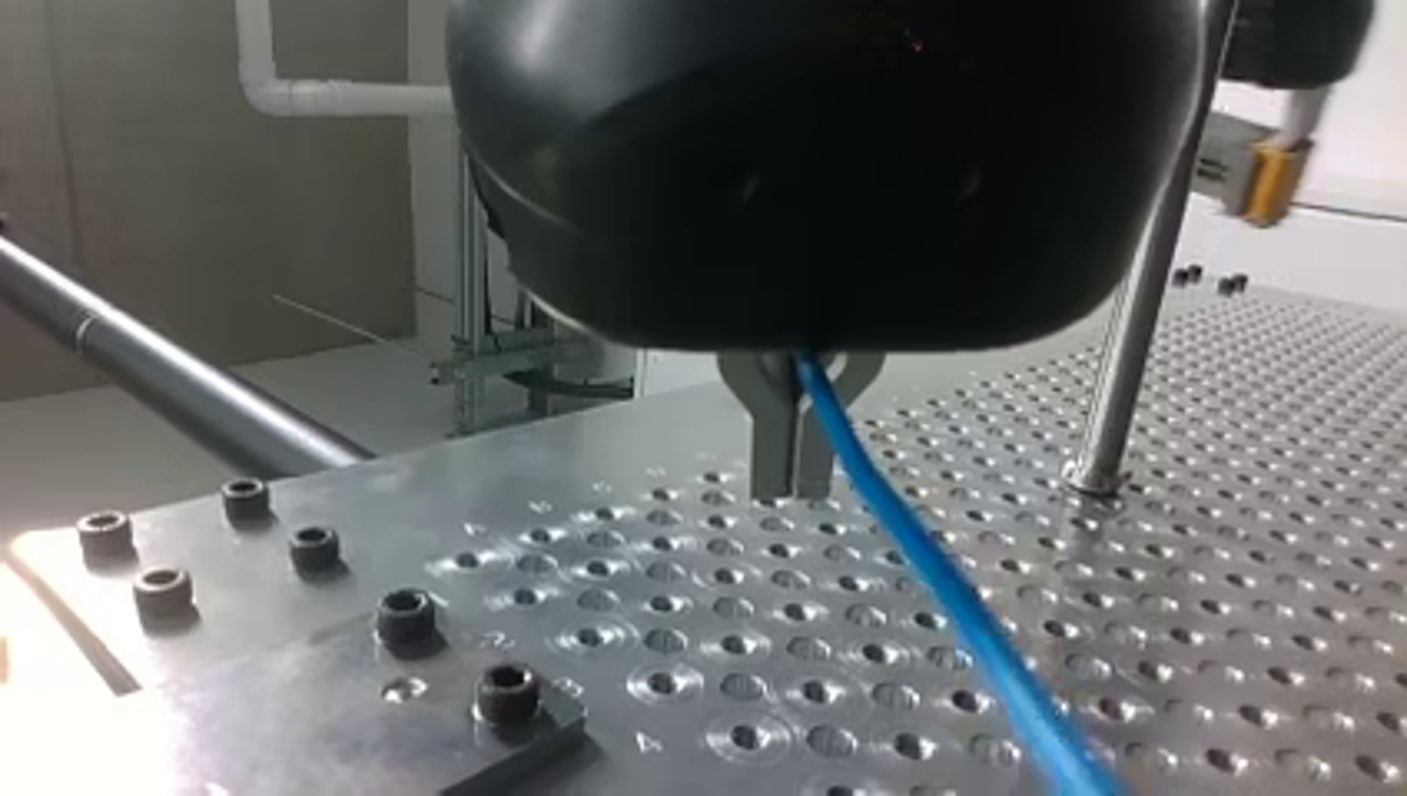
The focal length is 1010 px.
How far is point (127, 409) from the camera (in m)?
2.040
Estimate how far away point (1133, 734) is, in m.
0.184
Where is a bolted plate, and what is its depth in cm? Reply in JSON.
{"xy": [735, 621], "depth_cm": 20.7}
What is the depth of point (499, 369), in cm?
203.8
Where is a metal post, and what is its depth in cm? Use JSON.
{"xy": [270, 442], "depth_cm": 34.9}
